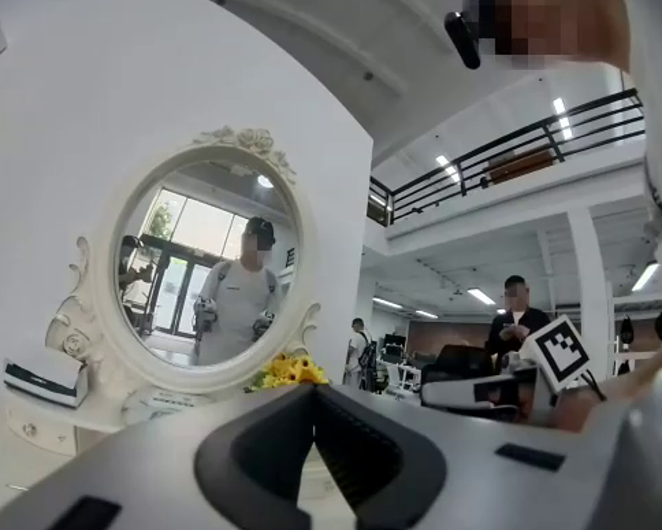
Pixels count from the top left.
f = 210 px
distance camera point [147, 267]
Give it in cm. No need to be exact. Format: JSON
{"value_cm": 37}
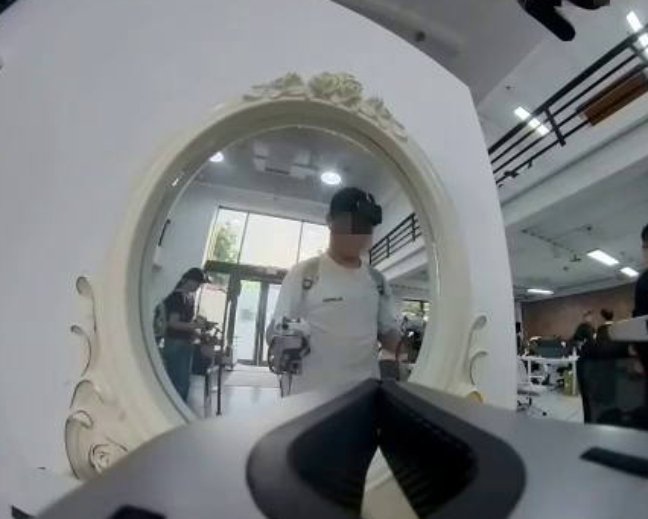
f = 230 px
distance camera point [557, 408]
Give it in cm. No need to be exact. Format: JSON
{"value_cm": 202}
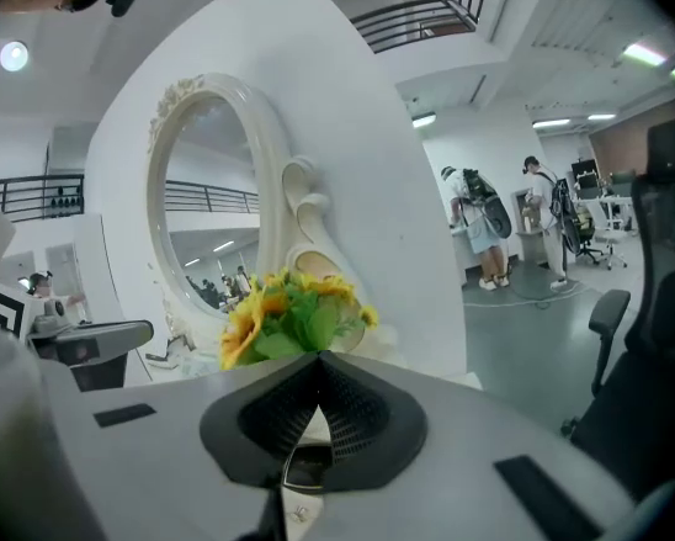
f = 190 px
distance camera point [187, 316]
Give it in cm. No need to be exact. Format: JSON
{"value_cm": 41}
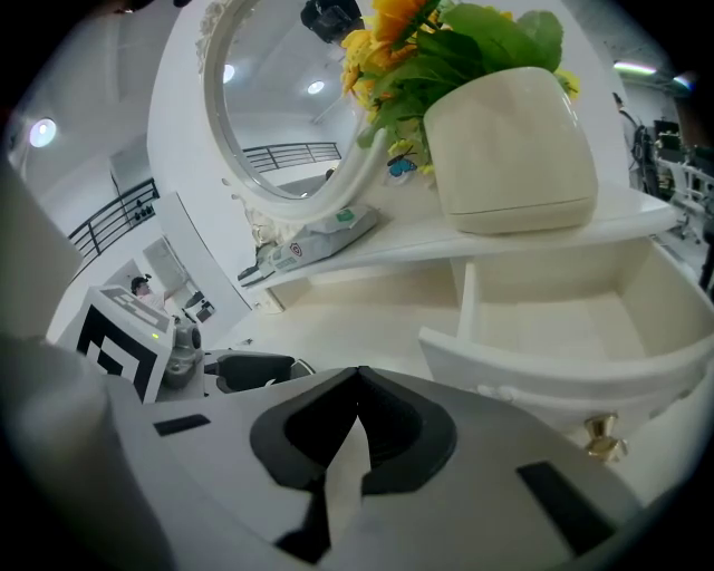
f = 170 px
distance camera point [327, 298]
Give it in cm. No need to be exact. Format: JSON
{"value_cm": 34}
